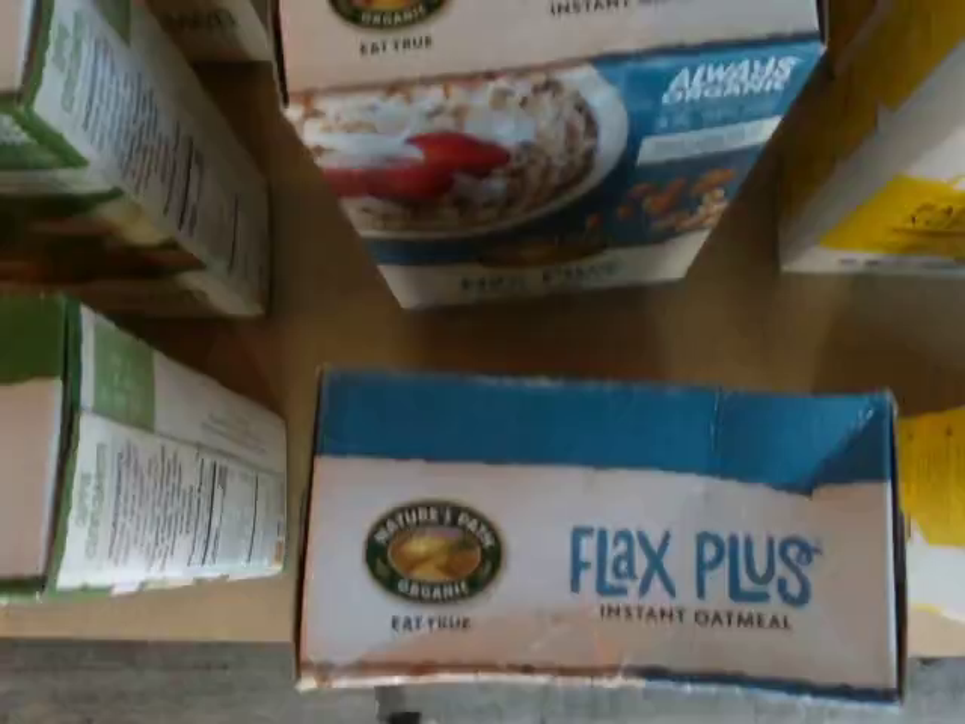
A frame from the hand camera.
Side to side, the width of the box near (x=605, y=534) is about 6.3 cm.
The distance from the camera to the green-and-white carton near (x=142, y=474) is 23.3 cm.
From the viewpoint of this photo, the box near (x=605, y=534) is 19.7 cm away.
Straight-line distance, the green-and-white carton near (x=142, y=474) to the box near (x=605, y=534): 12.0 cm.
